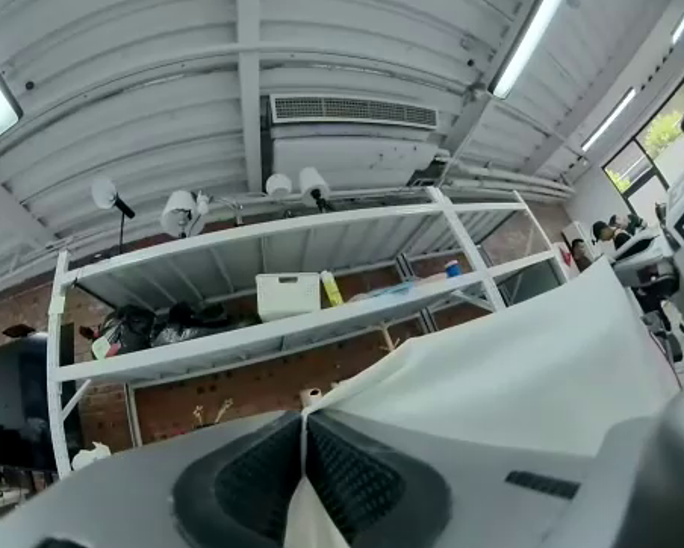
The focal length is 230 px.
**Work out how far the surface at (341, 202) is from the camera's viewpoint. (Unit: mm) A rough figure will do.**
1942 mm

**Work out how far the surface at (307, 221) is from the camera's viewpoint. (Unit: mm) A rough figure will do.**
951 mm

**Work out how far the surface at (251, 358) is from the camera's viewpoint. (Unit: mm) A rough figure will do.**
1172 mm

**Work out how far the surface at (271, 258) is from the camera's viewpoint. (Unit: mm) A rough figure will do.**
1117 mm

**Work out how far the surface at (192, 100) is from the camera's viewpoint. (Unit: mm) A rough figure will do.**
1056 mm

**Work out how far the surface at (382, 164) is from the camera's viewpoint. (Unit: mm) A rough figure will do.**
1765 mm

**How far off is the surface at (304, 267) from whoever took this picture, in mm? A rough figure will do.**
1348 mm

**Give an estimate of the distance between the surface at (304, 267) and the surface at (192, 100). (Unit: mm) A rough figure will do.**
1273 mm

